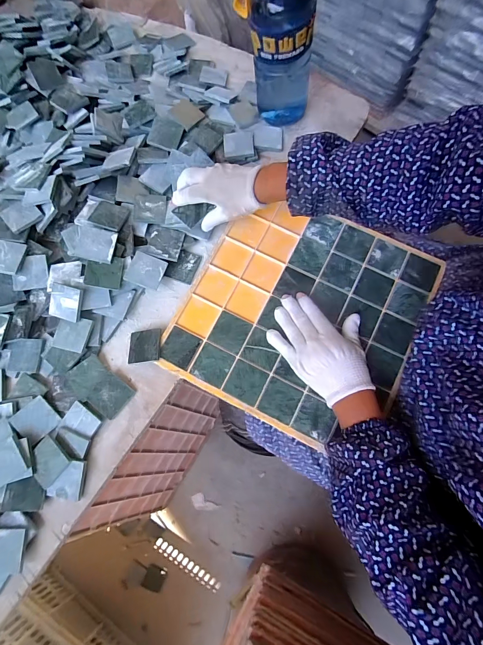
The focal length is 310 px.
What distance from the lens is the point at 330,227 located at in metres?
0.47

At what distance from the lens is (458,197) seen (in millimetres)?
298

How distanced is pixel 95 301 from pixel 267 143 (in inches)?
14.90

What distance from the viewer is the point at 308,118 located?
0.55m

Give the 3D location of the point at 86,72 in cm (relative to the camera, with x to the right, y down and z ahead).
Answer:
(-30.3, -48.7, 60.2)

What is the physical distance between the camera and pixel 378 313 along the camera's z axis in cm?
44.6

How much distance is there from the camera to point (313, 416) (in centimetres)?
41.9

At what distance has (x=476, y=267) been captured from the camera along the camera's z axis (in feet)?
1.43

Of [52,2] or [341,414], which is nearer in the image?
[341,414]

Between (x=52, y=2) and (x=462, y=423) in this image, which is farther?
(x=52, y=2)

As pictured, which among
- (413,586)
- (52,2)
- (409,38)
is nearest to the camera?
(413,586)

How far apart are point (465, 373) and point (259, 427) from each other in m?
0.26

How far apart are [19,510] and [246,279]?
0.42 meters

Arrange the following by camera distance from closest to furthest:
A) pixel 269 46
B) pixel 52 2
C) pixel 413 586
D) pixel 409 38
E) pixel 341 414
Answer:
pixel 413 586 → pixel 341 414 → pixel 269 46 → pixel 52 2 → pixel 409 38

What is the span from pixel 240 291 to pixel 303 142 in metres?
0.21

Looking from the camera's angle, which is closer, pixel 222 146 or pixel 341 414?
pixel 341 414

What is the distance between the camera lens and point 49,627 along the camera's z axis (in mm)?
635

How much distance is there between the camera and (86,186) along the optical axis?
0.48 meters

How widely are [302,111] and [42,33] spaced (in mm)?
563

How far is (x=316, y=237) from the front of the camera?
472 mm

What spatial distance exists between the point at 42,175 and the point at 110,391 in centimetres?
33.8

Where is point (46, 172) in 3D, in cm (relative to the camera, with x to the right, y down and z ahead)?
(-29.5, -22.6, 46.5)

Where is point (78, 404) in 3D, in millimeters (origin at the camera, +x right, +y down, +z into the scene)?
(-227, 114, 429)
